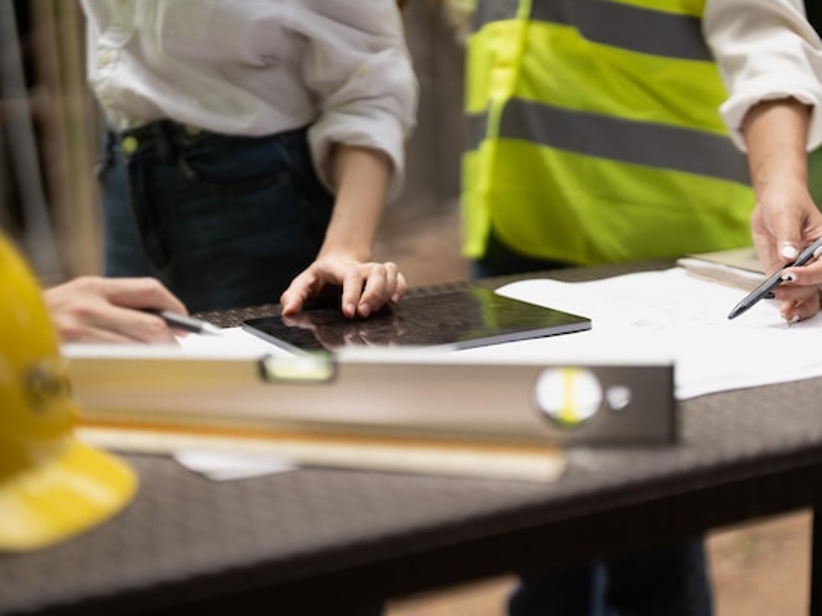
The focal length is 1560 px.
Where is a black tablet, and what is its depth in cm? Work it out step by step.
Pixel: (420, 322)
Edge pixels: (249, 331), (587, 319)
Size in the image = sqrt((587 - 249)^2 + (331 - 319)^2) = 338 px
Actual size ≈ 27.8 cm
Depth = focal length * actual size / size in the image = 1560 * 27.8 / 338 = 128.3 cm
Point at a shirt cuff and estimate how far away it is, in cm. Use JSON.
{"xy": [780, 92], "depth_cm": 148.2}
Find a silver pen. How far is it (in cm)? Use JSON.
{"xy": [778, 275], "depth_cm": 129.9}
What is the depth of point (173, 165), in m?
1.574
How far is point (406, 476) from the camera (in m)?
0.968
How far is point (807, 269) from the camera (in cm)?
130.3
